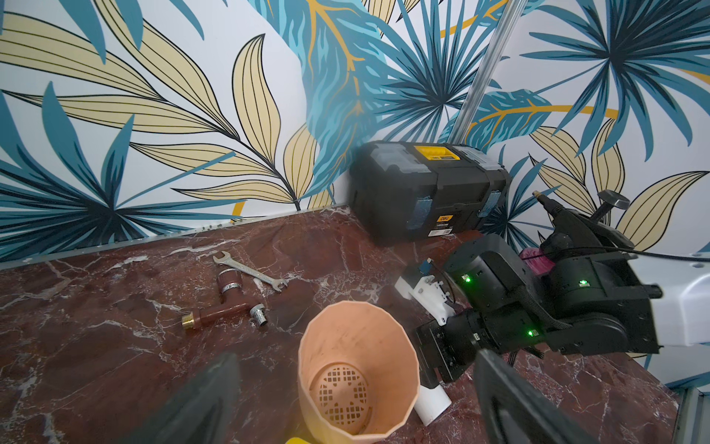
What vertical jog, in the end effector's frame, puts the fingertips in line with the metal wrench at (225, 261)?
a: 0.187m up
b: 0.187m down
b
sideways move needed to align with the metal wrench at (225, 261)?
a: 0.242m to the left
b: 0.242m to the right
a
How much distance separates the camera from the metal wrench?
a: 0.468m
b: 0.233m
a
